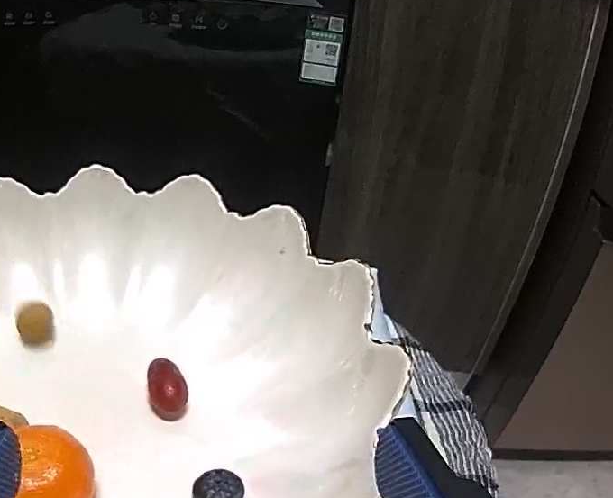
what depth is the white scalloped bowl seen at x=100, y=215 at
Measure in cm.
about 31.9 cm

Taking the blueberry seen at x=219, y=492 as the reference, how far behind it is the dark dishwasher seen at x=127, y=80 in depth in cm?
about 42.8 cm

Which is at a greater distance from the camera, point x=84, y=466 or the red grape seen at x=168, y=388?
the red grape seen at x=168, y=388

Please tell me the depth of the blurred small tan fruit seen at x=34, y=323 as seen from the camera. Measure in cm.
about 27.0 cm

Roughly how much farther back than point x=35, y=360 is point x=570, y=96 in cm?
about 39.3 cm

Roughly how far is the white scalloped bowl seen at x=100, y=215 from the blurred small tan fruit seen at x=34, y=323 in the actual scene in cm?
about 8.1 cm

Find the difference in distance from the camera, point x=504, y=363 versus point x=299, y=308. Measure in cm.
about 57.2 cm

